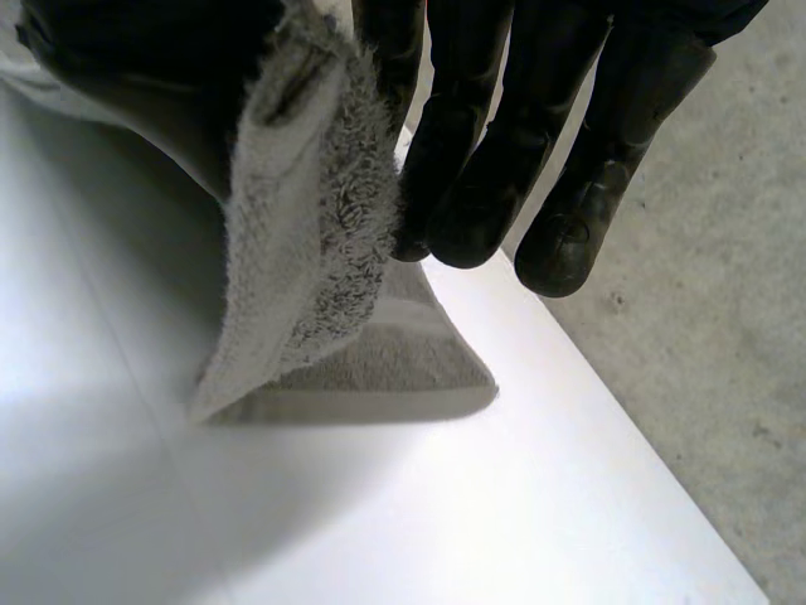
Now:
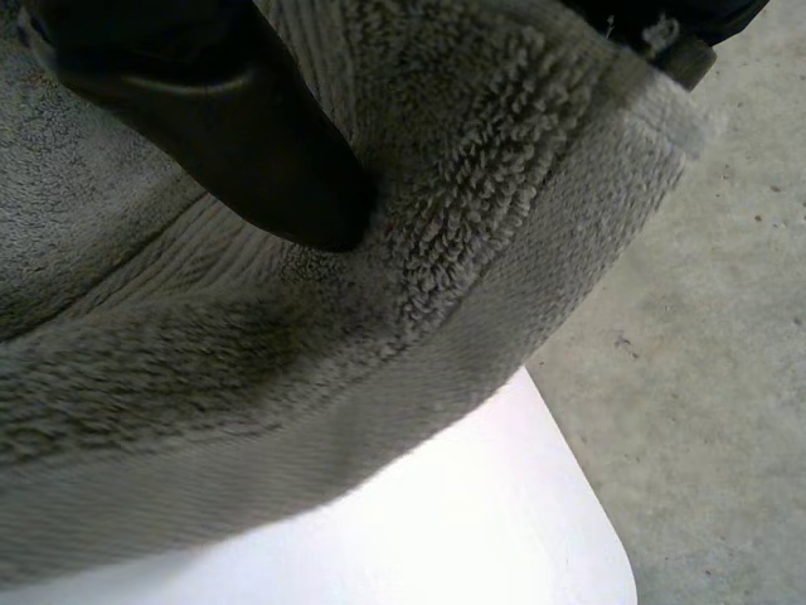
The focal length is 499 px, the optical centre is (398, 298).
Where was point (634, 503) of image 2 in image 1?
out of view
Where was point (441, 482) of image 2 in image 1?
[636, 582]
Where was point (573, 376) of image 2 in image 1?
[714, 467]
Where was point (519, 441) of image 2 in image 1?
[681, 538]
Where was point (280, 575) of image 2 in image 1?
out of view
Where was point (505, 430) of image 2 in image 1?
[667, 527]
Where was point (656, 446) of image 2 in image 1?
out of view
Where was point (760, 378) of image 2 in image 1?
out of view
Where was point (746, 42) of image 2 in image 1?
out of view
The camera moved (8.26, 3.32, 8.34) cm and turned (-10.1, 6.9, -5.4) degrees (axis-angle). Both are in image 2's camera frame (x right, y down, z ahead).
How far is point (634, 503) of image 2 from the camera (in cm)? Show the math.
Match in image 1: out of view, so can't triangulate
Depth ~ 53.9 cm
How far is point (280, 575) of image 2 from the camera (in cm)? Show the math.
Match in image 1: out of view, so can't triangulate
Depth ~ 20.6 cm
